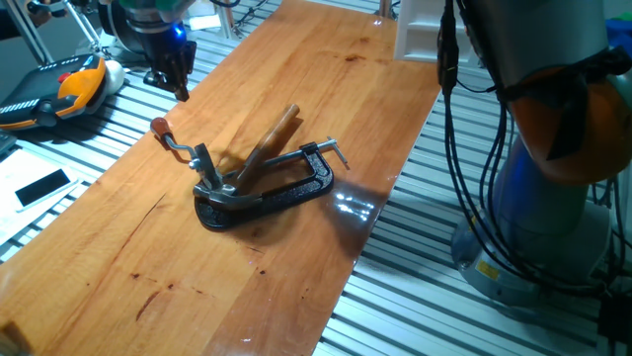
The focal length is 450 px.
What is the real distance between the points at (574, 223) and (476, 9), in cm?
35.1
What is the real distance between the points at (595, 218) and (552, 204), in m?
0.078
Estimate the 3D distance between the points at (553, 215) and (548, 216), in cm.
0.7
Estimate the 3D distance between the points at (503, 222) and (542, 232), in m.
0.055
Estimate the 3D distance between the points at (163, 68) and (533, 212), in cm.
62.2
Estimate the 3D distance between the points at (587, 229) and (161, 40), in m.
0.702
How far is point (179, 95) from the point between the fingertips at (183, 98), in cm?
2.7
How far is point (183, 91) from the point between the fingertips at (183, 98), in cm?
2.9
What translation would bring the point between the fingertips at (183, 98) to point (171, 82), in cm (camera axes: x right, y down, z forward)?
-0.7, -2.0, -4.9
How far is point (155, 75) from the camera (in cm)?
75.4
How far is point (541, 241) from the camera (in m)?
0.664
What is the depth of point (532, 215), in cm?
65.8
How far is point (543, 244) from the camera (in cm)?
66.8
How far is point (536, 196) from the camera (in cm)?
66.0
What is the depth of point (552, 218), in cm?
65.1
